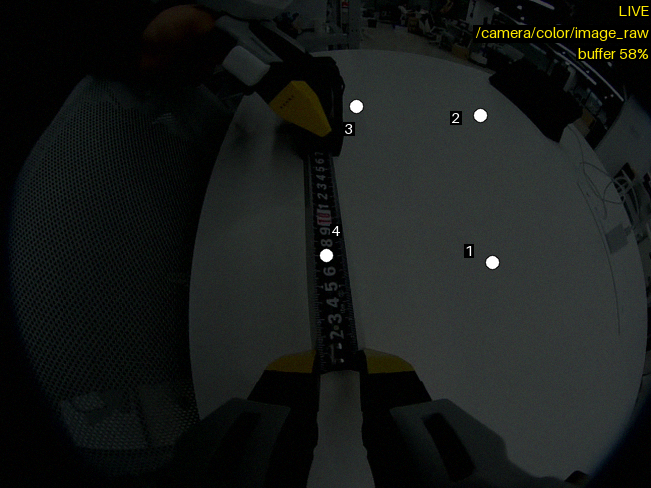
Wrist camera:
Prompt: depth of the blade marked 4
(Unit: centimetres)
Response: 13.8 centimetres

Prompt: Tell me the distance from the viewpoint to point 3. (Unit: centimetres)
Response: 22.5 centimetres

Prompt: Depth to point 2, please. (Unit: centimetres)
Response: 22.9 centimetres

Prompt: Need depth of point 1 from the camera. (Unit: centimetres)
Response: 14.2 centimetres

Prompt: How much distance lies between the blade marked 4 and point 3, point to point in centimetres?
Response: 20.5 centimetres

